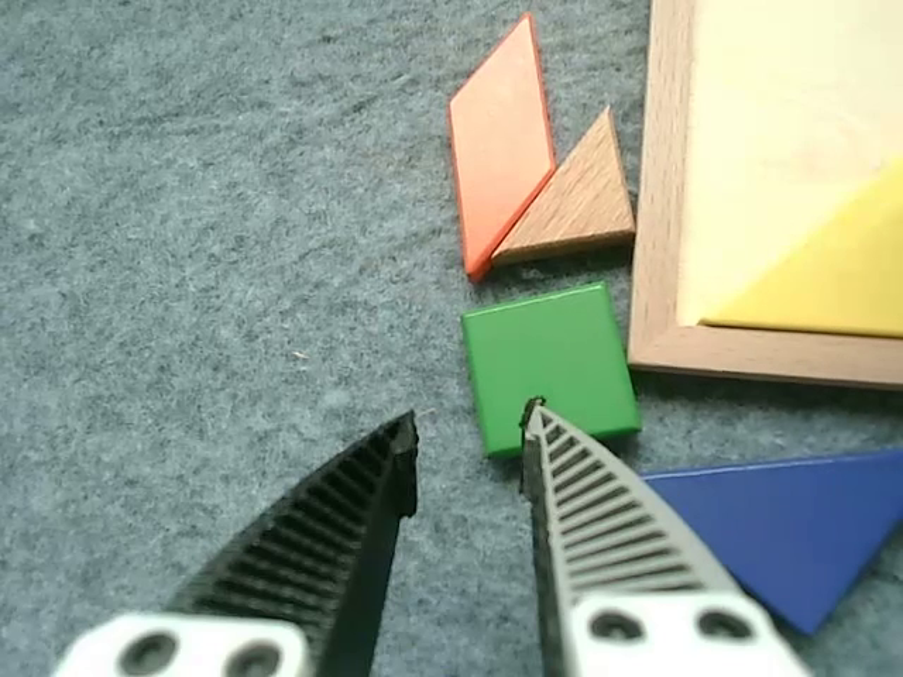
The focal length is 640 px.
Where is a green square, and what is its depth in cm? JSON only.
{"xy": [548, 368], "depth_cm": 14.5}
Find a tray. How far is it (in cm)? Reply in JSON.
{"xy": [668, 185], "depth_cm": 14.9}
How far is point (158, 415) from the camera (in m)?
0.176
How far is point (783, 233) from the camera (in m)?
0.146
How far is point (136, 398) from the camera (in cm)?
17.9
